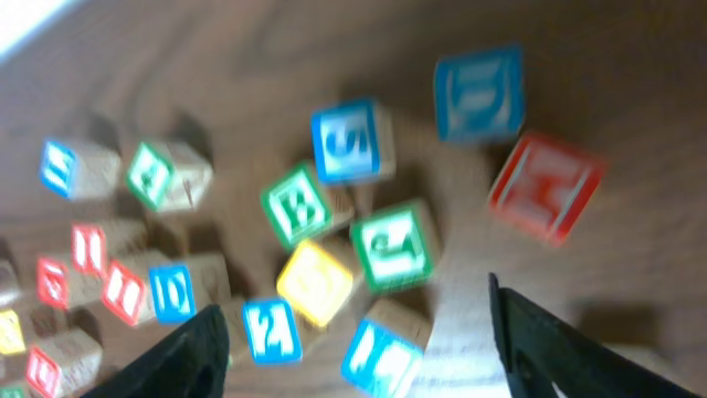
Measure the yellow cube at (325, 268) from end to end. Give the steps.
Actual size ~ 3.9 cm
Endpoints: (294, 308), (345, 244)
Size in the image = sqrt((345 - 294)**2 + (308 - 244)**2) = 82 px
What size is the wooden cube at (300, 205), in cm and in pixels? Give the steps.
Actual size ~ 3.5 cm
Endpoints: (270, 220), (336, 188)
Size in the image = sqrt((336 - 270)**2 + (220 - 188)**2) = 73 px
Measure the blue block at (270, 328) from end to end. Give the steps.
Actual size ~ 3.2 cm
Endpoints: (264, 299), (279, 364)
Size in the image = sqrt((279 - 264)**2 + (364 - 299)**2) = 67 px
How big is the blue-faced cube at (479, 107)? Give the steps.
Actual size ~ 3.3 cm
Endpoints: (477, 52), (481, 141)
Size in the image = sqrt((481 - 477)**2 + (141 - 52)**2) = 89 px
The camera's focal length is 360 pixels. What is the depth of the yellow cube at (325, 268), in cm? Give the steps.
Depth = focal length * actual size / size in the image = 360 * 3.9 / 82 = 17.1 cm
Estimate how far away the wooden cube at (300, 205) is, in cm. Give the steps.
Depth = focal length * actual size / size in the image = 360 * 3.5 / 73 = 17.3 cm
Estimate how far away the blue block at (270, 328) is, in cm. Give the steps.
Depth = focal length * actual size / size in the image = 360 * 3.2 / 67 = 17.2 cm
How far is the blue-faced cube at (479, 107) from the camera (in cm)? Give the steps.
Depth = focal length * actual size / size in the image = 360 * 3.3 / 89 = 13.3 cm
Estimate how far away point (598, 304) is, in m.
0.151
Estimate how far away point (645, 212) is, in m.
0.143
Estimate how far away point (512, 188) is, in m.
0.133
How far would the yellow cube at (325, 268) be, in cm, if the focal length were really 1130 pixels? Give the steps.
Depth = focal length * actual size / size in the image = 1130 * 3.9 / 82 = 53.7 cm
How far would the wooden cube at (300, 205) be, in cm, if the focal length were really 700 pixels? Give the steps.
Depth = focal length * actual size / size in the image = 700 * 3.5 / 73 = 33.6 cm
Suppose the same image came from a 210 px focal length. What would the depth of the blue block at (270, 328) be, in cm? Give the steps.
Depth = focal length * actual size / size in the image = 210 * 3.2 / 67 = 10.0 cm
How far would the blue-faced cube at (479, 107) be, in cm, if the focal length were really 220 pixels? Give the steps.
Depth = focal length * actual size / size in the image = 220 * 3.3 / 89 = 8.2 cm
